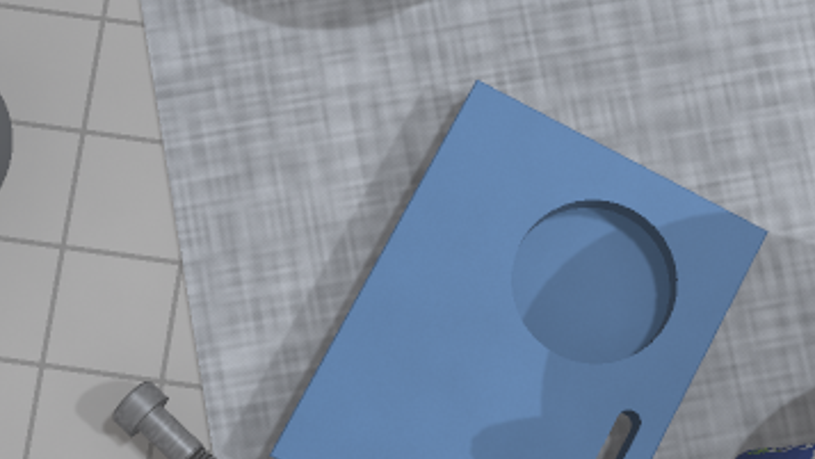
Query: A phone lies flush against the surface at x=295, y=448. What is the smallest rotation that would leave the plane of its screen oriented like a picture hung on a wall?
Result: 90 degrees
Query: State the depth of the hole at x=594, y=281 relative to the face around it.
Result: 0.009 metres
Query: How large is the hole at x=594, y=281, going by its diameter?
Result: 0.038 metres
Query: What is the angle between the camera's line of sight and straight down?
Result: 11 degrees
